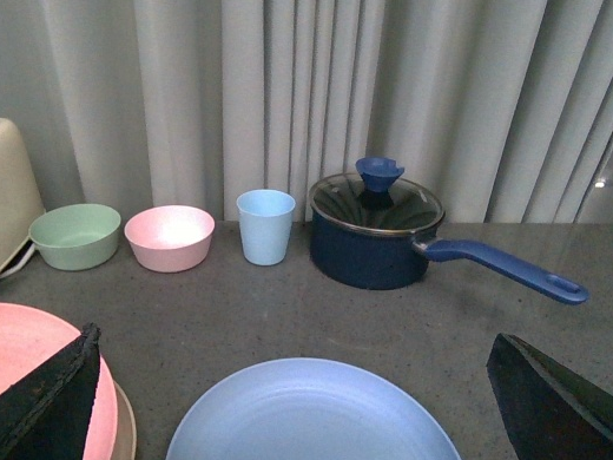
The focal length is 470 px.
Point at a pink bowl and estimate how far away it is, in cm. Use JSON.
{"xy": [171, 237], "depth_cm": 65.6}
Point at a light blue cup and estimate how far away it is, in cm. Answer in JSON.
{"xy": [264, 224], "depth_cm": 57.7}
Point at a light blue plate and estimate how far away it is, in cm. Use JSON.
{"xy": [317, 449], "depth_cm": 37.8}
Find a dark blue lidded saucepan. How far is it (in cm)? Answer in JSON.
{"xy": [376, 230], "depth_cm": 52.8}
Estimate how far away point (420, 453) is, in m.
0.371
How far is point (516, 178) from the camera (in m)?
0.687
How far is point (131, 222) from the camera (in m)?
0.628
